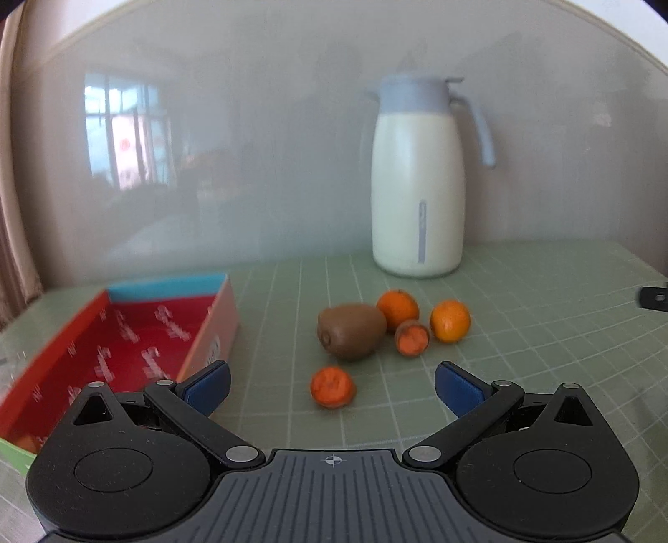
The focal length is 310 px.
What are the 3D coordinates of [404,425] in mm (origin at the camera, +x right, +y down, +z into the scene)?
(49, 95, 198)

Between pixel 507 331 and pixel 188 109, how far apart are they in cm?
55.1

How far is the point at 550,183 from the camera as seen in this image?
47.1 cm

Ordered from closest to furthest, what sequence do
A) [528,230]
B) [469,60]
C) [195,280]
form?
1. [195,280]
2. [469,60]
3. [528,230]

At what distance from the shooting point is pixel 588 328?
0.259m

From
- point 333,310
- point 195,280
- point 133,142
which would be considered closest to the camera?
point 333,310

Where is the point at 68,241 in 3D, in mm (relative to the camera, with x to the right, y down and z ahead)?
(-573, -102, 489)

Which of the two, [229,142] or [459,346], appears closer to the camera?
[459,346]

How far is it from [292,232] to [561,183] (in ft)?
1.738

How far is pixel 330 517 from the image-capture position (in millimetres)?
43

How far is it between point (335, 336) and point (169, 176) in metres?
0.421

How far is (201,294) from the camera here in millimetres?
316

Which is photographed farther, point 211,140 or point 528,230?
point 528,230

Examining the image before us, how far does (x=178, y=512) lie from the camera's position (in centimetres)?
4.0

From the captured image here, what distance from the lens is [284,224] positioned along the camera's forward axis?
504 mm

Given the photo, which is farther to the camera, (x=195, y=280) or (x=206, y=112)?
(x=206, y=112)

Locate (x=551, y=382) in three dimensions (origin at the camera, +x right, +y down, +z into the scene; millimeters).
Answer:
(183, 79, 207)

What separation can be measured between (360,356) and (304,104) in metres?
0.385

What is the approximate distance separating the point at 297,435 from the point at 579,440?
0.181m

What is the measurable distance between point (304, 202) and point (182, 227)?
22.0cm

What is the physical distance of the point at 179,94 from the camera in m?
0.399

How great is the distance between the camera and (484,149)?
349mm

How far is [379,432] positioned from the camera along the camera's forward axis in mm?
196
